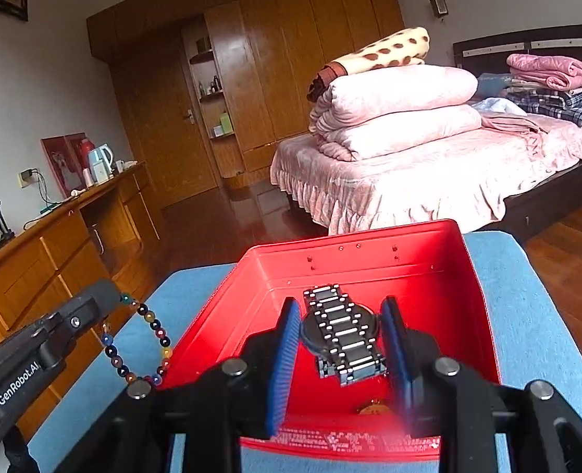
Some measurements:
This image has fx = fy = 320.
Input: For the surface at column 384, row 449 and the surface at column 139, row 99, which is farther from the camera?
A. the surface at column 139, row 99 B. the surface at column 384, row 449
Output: A
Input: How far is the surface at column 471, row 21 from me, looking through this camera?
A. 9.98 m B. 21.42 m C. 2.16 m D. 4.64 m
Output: C
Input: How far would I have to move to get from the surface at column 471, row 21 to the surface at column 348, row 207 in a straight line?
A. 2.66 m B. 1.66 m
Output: A
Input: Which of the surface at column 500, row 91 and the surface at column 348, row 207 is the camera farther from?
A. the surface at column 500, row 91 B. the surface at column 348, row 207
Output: A
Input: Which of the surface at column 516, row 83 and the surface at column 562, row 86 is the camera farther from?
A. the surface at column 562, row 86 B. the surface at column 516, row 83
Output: B
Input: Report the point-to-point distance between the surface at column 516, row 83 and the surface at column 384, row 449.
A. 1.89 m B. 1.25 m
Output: A
